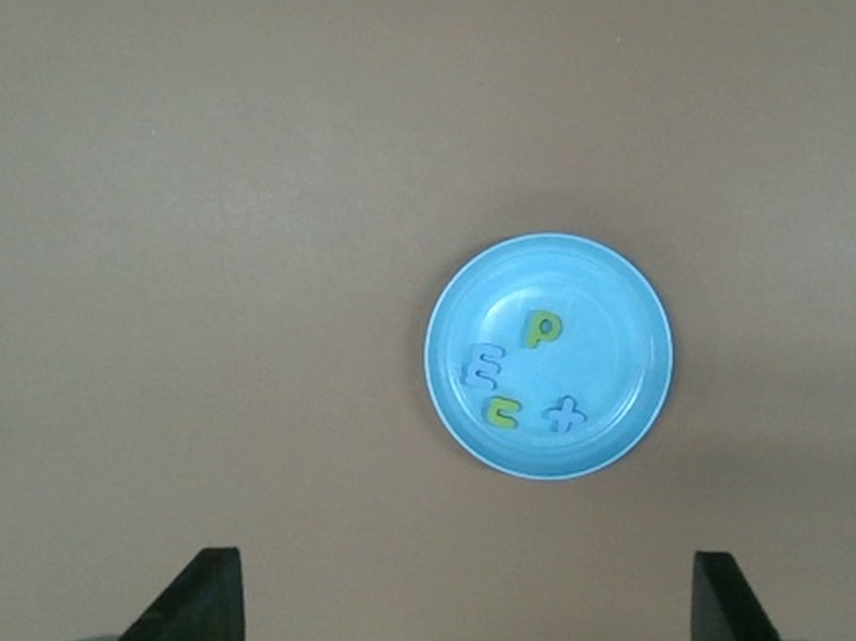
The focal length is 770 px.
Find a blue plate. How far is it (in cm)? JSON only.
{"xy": [551, 332], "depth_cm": 63.6}
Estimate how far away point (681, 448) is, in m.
0.649
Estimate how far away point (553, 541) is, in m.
0.649
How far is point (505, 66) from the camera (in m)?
0.631
